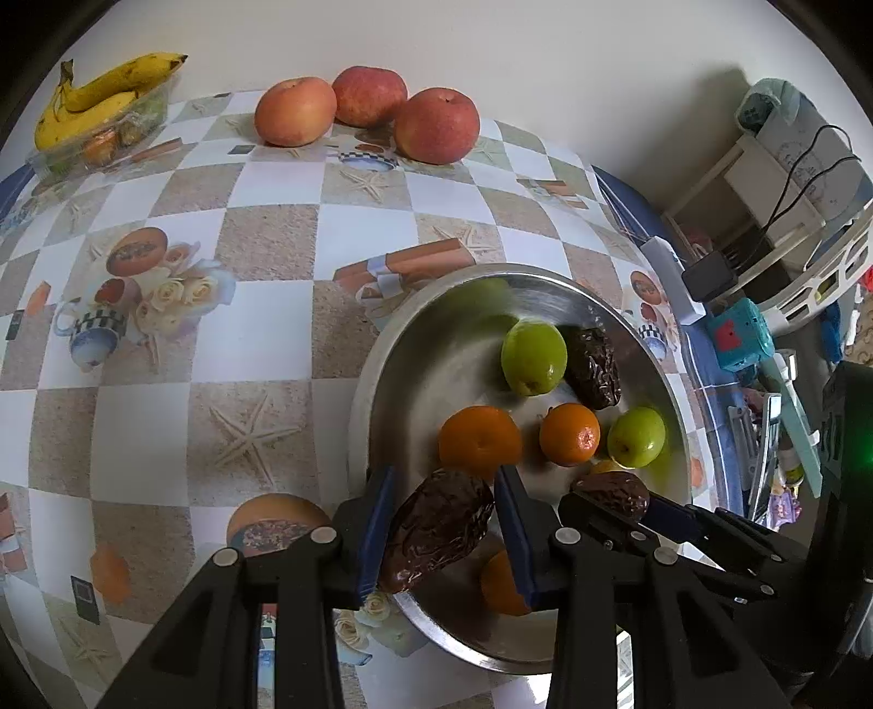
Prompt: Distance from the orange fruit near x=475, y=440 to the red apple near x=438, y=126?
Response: approximately 250 millimetres

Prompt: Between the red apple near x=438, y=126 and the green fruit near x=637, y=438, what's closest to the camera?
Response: the green fruit

